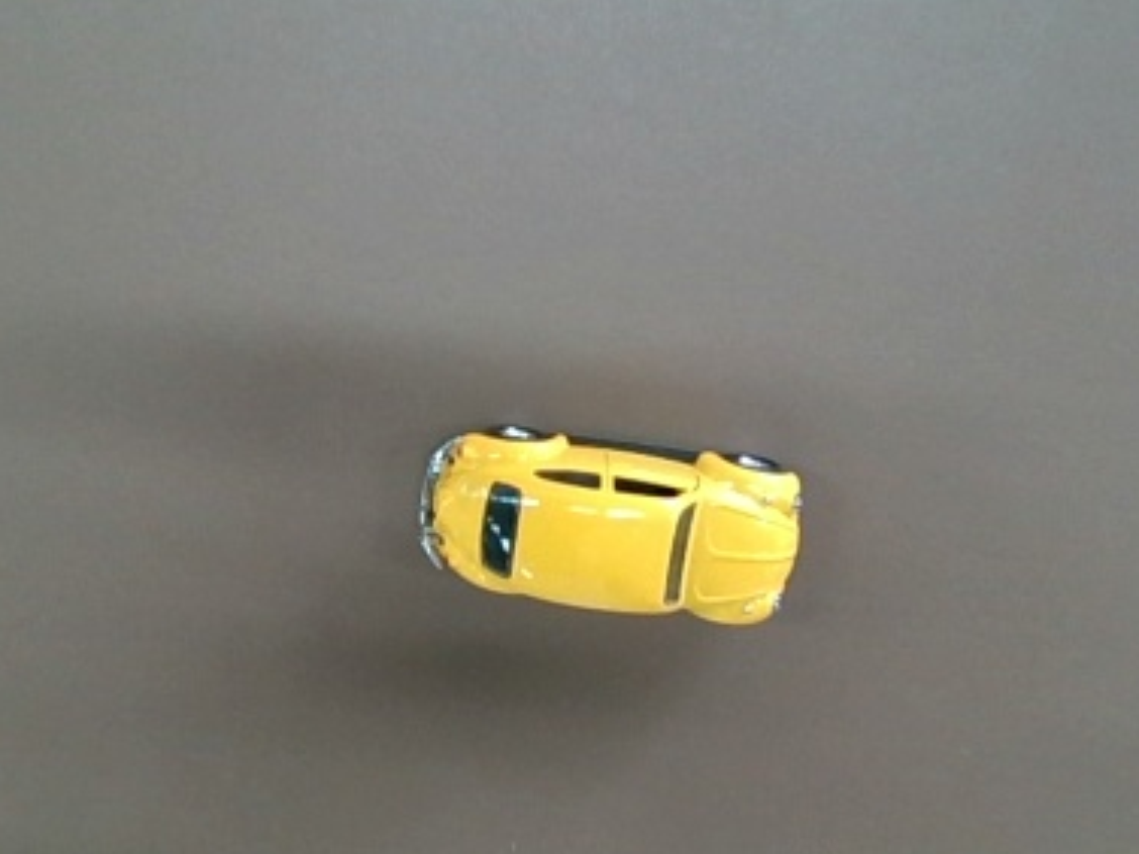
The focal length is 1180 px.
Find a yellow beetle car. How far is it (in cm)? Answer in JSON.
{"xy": [543, 516], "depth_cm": 32.1}
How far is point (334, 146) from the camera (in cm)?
33.0
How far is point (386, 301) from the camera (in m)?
0.341
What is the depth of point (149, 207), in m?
0.335
